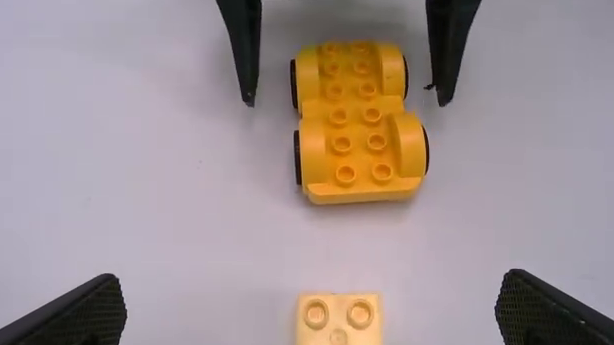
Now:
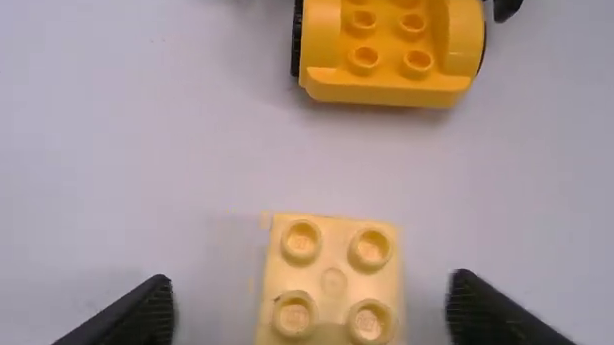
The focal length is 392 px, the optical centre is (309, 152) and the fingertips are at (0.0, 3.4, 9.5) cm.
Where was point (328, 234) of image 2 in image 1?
[331, 307]
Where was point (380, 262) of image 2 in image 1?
[367, 322]
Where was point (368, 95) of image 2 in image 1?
[352, 198]
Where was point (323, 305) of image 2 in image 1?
out of view
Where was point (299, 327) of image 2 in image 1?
out of view
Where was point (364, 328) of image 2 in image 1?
out of view
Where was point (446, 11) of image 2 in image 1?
[397, 133]
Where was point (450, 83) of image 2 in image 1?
[407, 183]
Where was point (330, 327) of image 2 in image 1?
out of view
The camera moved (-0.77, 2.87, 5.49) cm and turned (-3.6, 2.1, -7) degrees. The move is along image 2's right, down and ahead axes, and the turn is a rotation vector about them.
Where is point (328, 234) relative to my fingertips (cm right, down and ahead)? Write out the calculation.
Same point in image 1: (331, 307)
Lens distortion: small
Corrected for the turn = (331, 307) rotated by (3.6, -2.1, 7) degrees = (299, 280)
Disparity in y = 280 − 234 = 46 px
Pixels from centre = 280 − 152 = 128 px
Depth = (focal length × move down − pixels from centre × move ahead) / disparity = (392 × 2.87 − 128 × 5.49) / 46 = (1125.04 − 702.72) / 46 = 422.32 / 46 = 9.2 cm
Right of the camera = (x − centre x) × depth / focal length = (328 − 309) × 9.2 / 392 = 0.4 cm
Down from the camera = (y − centre y) × depth / focal length = (234 − 152) × 9.2 / 392 = 1.9 cm
Offset = (right, down, depth) − fingertips = (0.4, 1.9, 9.2) − (0.0, 3.4, 9.5) = (0.4, -1.5, -0.3) cm
If I closed now, would that point be between the fingertips? maybe
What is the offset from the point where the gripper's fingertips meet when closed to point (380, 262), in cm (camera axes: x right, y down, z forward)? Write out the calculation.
Same point in image 1: (367, 322)
Lens distortion: small
Corrected for the turn = (367, 322) rotated by (3.6, -2.1, 7) degrees = (332, 298)
Disparity in x = 332 − 380 = -48 px
Pixels from centre = 332 − 309 = 23 px
Depth = (focal length × move right − pixels from centre × move ahead) / disparity = (392 × (-0.77) − 23 × 5.49) / (-48) = (-301.84 − 126.27) / (-48) = -428.11 / (-48) = 8.9 cm
Right of the camera = (x − centre x) × depth / focal length = (380 − 309) × 8.9 / 392 = 1.6 cm
Down from the camera = (y − centre y) × depth / focal length = (262 − 152) × 8.9 / 392 = 2.5 cm
Offset = (right, down, depth) − fingertips = (1.6, 2.5, 8.9) − (0.0, 3.4, 9.5) = (1.6, -0.9, -0.6) cm
If I closed now, would that point be between the fingertips? maybe
